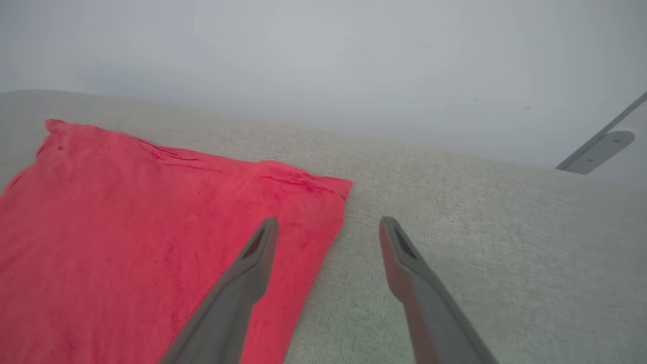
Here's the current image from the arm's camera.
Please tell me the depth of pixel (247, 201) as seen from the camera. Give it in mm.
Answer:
231 millimetres.
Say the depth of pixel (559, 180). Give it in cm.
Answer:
24.2 centimetres.
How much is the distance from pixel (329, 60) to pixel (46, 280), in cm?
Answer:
38.3 centimetres.
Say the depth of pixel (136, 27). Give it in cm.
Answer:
37.4 centimetres.
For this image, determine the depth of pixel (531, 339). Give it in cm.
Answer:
16.9 centimetres.
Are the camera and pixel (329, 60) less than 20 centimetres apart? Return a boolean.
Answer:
False
